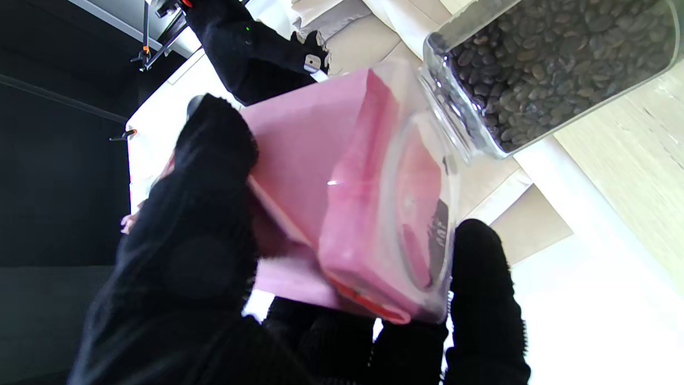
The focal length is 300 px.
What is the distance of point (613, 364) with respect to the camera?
0.41 meters

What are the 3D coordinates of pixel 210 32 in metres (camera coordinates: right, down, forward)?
(-0.112, -0.136, 0.255)

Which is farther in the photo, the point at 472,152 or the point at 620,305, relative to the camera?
the point at 620,305

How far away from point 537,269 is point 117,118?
330.3 centimetres

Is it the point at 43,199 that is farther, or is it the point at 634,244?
the point at 43,199

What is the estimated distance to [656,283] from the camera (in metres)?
0.41

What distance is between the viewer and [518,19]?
196mm

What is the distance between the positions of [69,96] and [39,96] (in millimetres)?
213

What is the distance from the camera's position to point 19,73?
210.7 cm

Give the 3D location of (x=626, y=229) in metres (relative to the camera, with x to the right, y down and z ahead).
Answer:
(0.390, 0.051, 0.431)

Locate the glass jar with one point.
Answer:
(549, 63)

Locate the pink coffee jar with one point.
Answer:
[343, 203]

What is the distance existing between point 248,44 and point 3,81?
117.30 inches

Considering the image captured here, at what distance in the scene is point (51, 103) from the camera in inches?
87.63

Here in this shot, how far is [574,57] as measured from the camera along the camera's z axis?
18.9 centimetres

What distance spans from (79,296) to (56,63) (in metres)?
1.93

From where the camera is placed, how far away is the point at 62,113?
2270 millimetres

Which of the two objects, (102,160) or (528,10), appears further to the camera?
(102,160)

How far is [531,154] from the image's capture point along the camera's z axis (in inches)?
20.22
